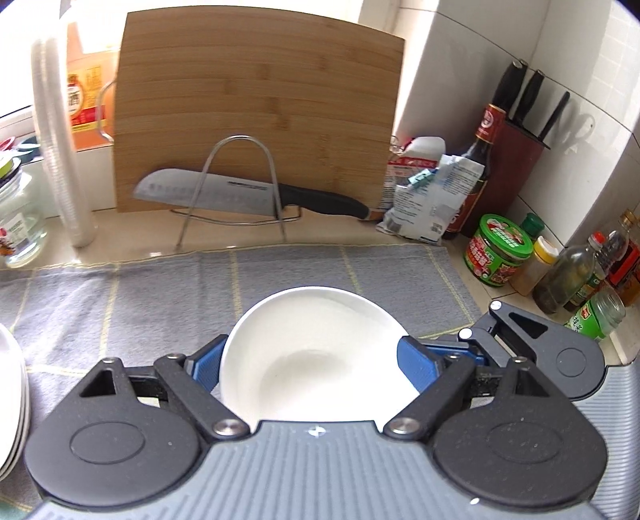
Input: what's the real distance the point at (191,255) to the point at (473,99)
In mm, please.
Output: 521mm
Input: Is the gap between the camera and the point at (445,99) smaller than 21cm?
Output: nope
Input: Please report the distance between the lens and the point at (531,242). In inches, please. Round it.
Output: 16in
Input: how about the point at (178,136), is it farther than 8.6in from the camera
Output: yep
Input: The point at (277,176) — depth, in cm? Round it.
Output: 35cm
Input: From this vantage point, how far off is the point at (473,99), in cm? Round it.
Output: 41cm
